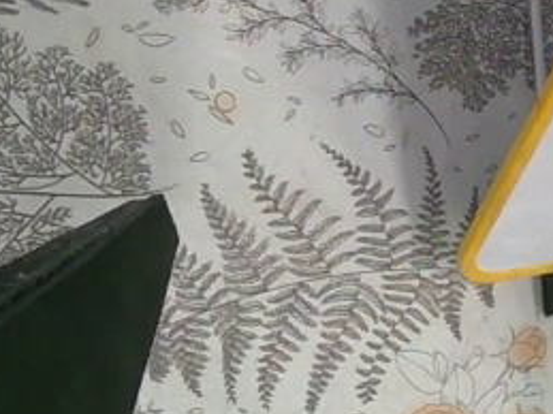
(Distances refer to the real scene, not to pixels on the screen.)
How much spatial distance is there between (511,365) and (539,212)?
0.086 metres

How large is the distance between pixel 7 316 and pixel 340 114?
25.5 cm

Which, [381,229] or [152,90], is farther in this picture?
[381,229]

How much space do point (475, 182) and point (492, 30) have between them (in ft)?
0.208

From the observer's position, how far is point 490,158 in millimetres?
370

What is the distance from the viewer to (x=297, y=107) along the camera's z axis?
0.344 m

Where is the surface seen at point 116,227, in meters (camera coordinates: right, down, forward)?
(-0.021, 0.002, 0.135)

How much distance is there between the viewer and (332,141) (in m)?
0.348

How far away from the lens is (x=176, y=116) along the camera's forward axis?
0.331 metres

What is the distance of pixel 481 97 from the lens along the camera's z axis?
1.207ft

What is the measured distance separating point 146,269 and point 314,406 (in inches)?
8.60

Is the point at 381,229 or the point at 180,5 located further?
the point at 381,229

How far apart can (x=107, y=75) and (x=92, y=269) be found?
0.208 metres

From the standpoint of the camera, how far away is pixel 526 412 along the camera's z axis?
0.379 metres

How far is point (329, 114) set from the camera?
1.142 feet

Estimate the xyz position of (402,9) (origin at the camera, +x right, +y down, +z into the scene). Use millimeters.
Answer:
(50, -78, 356)

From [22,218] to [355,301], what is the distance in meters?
0.121

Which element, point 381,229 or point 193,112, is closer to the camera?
point 193,112

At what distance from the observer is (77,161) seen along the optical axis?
1.055ft

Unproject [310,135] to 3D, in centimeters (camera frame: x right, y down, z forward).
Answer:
(1.4, -2.7, 34.6)

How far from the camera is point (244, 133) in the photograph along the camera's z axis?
1.110 feet
